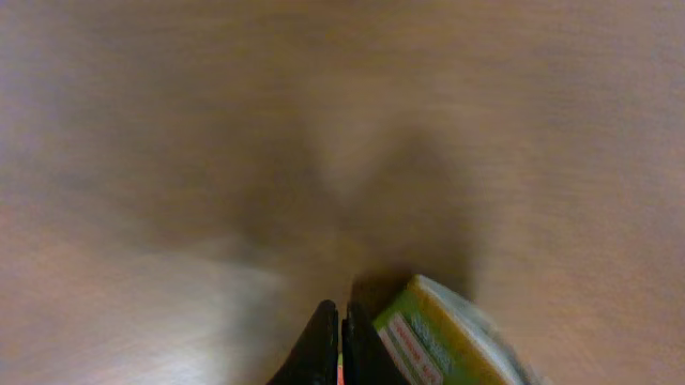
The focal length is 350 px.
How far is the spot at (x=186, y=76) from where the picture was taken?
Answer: about 0.082 metres
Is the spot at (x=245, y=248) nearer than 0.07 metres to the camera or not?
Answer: no
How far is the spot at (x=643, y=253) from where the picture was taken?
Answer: about 0.148 metres
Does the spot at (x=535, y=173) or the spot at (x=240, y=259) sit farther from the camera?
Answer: the spot at (x=535, y=173)
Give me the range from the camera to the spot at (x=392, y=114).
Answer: about 0.099 metres
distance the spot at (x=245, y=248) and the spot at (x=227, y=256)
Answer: about 0.005 metres
